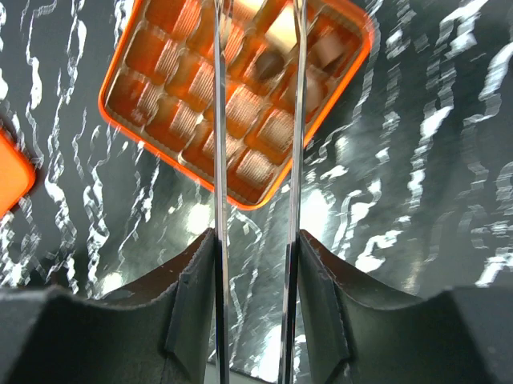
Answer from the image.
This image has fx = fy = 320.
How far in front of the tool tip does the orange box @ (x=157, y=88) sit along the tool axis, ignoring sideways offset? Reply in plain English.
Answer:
Approximately 0.206 meters.
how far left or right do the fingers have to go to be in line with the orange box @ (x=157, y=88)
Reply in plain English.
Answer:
That's 0.101 meters left.
